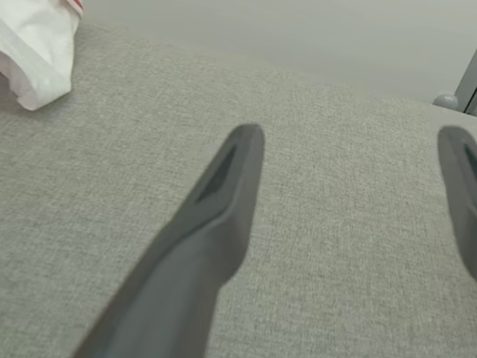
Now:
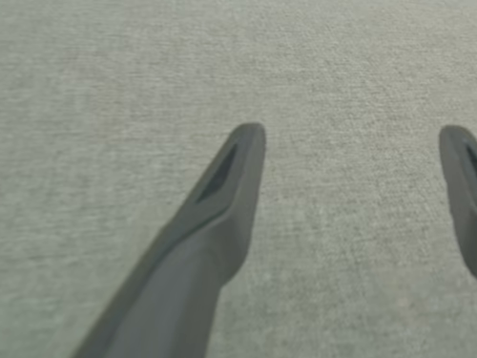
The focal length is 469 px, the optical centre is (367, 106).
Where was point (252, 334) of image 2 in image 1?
[422, 347]
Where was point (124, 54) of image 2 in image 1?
[346, 162]
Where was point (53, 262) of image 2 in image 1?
[327, 281]
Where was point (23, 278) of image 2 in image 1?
[315, 285]
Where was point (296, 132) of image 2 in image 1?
[444, 239]
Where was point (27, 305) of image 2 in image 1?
[318, 299]
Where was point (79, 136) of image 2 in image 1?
[330, 212]
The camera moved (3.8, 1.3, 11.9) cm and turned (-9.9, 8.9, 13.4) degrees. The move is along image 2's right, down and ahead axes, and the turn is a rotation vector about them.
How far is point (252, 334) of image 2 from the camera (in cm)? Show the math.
Match in image 1: (422, 347)
Lens distortion: small
Without the rotation = (422, 347) rotated by (9.9, -8.9, -13.4) degrees = (389, 241)
Shift in x = 389 - 252 = 137 px
Pixels from centre = 389 - 367 = 22 px
Depth = (focal length × move right - pixels from centre × move ahead) / shift = (469 × 3.8 - 22 × 11.9) / 137 = (1782.2 - 261.8) / 137 = 1520.4 / 137 = 11.1 cm
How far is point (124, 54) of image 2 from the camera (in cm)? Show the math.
Match in image 1: (346, 162)
Lens distortion: small
Without the rotation = (346, 162) rotated by (9.9, -8.9, -13.4) degrees = (277, 93)
Shift in x = 277 - 124 = 153 px
Pixels from centre = 277 - 367 = -90 px
Depth = (focal length × move right - pixels from centre × move ahead) / shift = (469 × 3.8 - (-90) × 11.9) / 153 = (1782.2 - (-1071)) / 153 = 2853.2 / 153 = 18.6 cm
